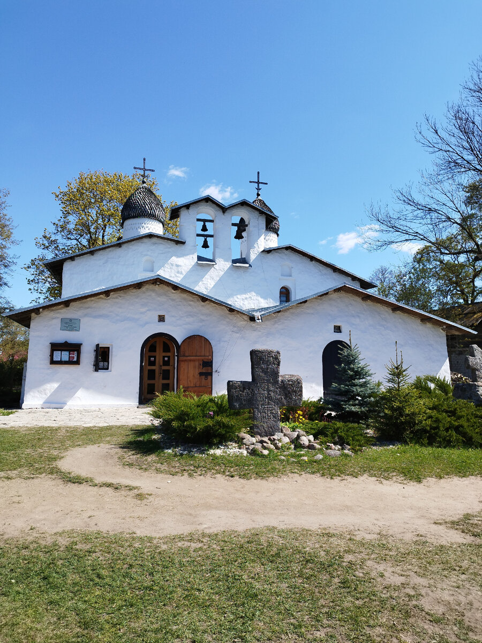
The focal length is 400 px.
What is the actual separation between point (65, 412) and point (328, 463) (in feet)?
28.8

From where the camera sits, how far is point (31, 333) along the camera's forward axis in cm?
1321

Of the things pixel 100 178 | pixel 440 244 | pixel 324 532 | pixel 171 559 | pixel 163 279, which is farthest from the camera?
pixel 100 178

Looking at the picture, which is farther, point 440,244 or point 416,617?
point 440,244

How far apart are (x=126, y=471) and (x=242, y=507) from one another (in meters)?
2.36

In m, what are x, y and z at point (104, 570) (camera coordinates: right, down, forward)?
(-1.11, 2.02, 3.24)

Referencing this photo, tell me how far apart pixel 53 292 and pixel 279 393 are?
24.5 metres

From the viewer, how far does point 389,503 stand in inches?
200

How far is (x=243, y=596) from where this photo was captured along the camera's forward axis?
292 centimetres

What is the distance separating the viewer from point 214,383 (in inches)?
581

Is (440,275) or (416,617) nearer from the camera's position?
(416,617)

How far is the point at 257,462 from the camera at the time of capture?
22.2 feet

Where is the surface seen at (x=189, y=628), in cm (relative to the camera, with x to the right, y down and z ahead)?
(-33, 198, 257)

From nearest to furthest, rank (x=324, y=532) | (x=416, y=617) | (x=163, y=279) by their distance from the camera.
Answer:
(x=416, y=617)
(x=324, y=532)
(x=163, y=279)

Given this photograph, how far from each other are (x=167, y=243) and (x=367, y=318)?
9748 millimetres

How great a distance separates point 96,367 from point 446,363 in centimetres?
1333

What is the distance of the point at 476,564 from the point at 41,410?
12.5 metres

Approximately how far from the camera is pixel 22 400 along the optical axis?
1392 cm

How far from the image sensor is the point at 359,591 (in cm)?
298

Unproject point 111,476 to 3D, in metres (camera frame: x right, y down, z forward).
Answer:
(-1.96, 2.35, 6.07)

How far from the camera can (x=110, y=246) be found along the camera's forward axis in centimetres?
1831

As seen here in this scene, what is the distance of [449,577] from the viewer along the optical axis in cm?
319

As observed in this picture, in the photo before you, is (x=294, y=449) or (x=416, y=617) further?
(x=294, y=449)
